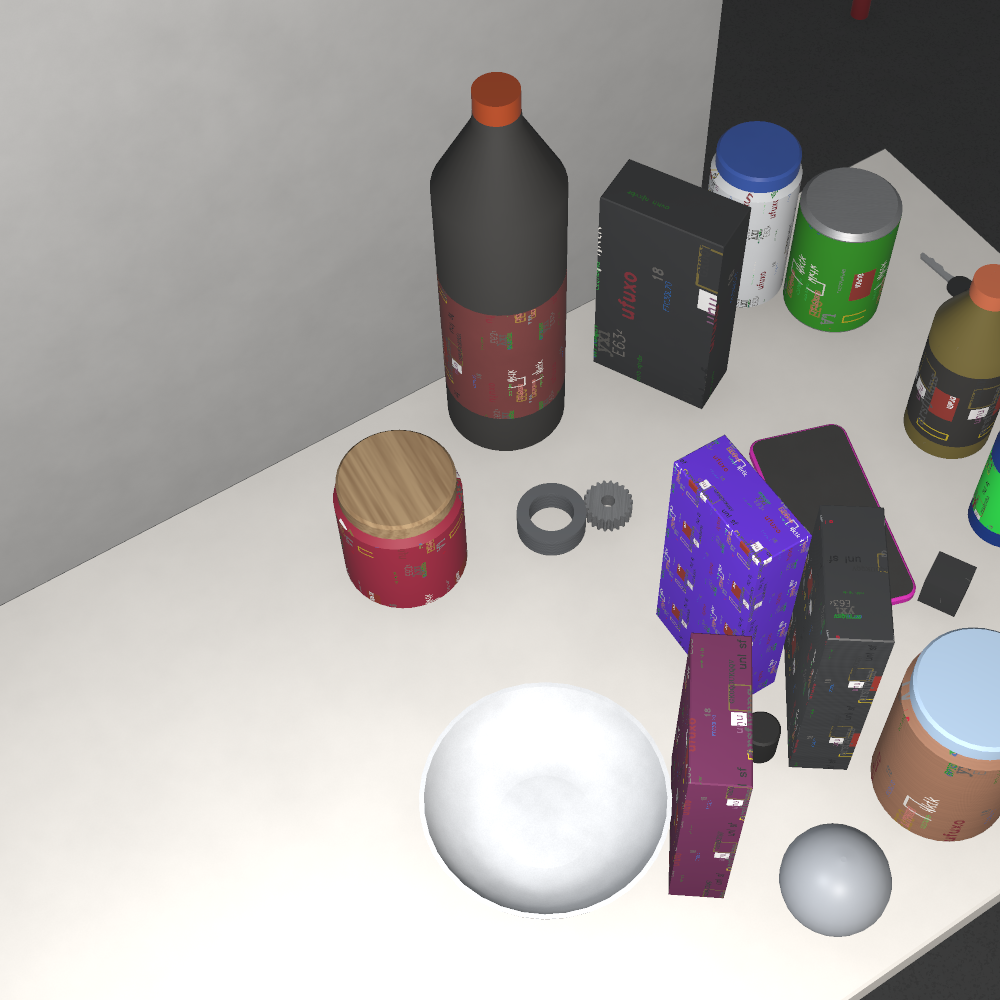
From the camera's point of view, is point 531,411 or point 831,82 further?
point 831,82

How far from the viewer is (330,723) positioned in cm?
108.5

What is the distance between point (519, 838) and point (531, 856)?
0.046 ft

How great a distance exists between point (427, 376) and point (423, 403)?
43.9 cm

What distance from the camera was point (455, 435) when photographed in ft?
3.978

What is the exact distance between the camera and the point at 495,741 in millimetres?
1057

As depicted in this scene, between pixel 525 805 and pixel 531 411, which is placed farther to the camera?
pixel 531 411

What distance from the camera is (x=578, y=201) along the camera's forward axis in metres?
1.593

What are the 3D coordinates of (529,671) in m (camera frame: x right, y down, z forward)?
(0.020, 0.116, 1.103)

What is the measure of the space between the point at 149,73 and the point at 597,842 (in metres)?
0.634

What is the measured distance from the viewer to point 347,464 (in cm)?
107.5

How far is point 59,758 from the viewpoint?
1076 mm

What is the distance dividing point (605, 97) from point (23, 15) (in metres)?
0.584

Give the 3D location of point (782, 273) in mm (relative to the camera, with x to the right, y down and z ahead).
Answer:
(218, -175, 1259)

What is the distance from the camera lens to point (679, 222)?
3.556 feet

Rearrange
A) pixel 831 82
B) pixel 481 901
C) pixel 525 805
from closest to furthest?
pixel 481 901 < pixel 525 805 < pixel 831 82

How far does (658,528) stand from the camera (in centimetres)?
116.4
